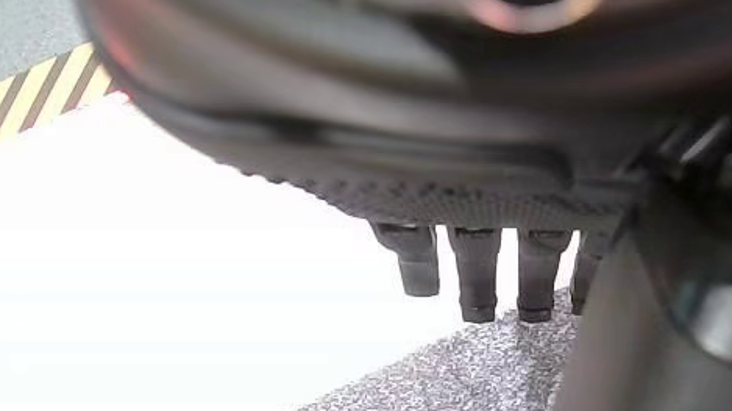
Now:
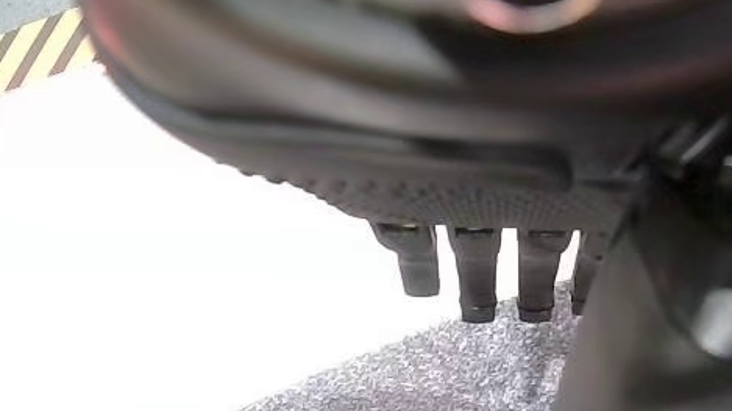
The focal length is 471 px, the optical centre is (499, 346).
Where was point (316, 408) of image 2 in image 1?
out of view
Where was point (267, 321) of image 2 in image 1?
[244, 360]
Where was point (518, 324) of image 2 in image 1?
[503, 339]
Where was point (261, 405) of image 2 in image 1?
out of view
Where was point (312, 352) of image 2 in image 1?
[292, 388]
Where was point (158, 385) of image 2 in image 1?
out of view
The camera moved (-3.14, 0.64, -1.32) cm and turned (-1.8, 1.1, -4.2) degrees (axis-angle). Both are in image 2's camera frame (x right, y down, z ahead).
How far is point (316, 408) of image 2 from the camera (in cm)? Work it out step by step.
In image 1: out of view, so can't triangulate
Depth ≈ 53.3 cm
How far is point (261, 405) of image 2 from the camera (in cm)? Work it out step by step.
In image 1: out of view, so can't triangulate
Depth ≈ 53.5 cm
